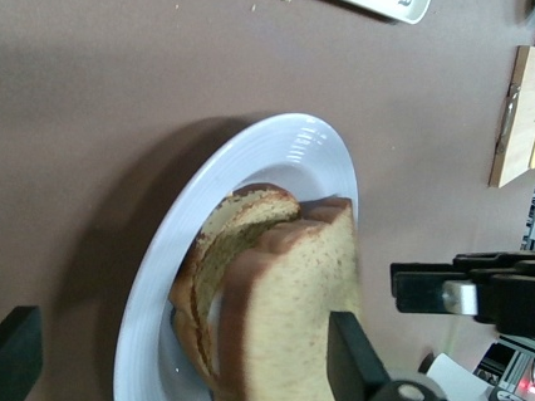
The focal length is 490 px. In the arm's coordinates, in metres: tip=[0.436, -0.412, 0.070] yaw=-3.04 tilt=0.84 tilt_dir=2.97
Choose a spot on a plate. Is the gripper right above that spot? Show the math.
Plate: pixel (291, 151)
Spot straight below the gripper: (62, 261)
Error right in the picture ~ 0.130 m
Error up in the picture ~ 0.027 m
Picture right, in the arm's axes = (cos(yaw), sin(yaw)) = (cos(-3.04), sin(-3.04)) = (-0.995, -0.101)
Picture up, in the arm's axes = (-sin(yaw), cos(yaw)) = (0.101, -0.995)
Move = error right * picture right + error up * picture up = 0.130 * (-0.995, -0.101) + 0.027 * (0.101, -0.995) = (-0.127, -0.040) m
Goal = tip + move = (0.436, -0.412) + (-0.127, -0.040) = (0.309, -0.452) m
Distance to move = sqrt((-0.127)**2 + (-0.040)**2) = 0.133 m
Lined up (within 0.02 m)? 0.133 >= 0.02, so no
